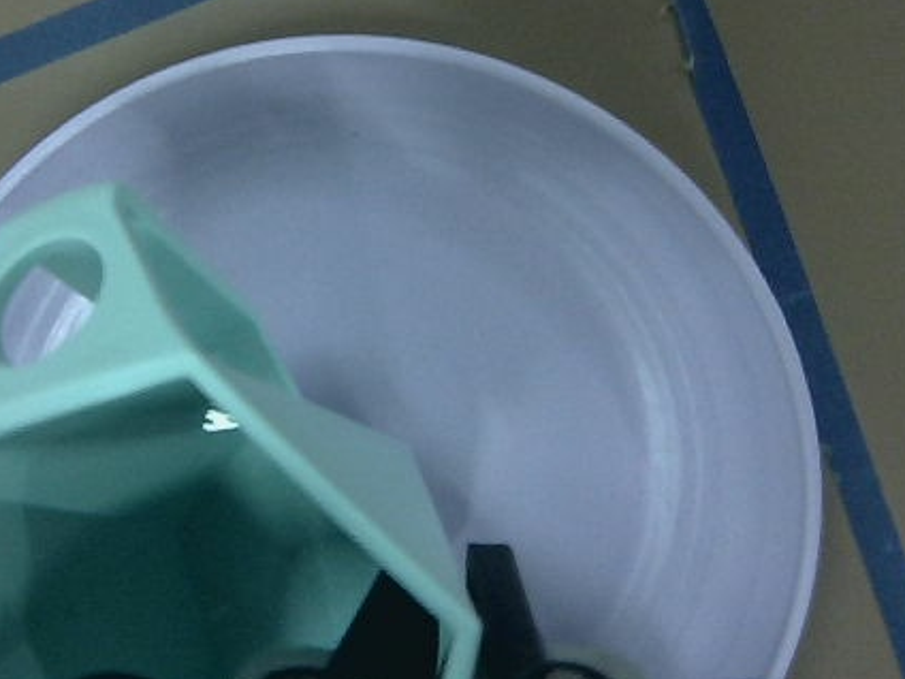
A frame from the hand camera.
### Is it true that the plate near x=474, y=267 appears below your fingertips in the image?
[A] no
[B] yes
A

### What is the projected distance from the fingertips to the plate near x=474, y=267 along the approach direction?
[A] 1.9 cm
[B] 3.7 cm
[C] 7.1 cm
C

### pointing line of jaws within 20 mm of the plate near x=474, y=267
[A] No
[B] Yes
A

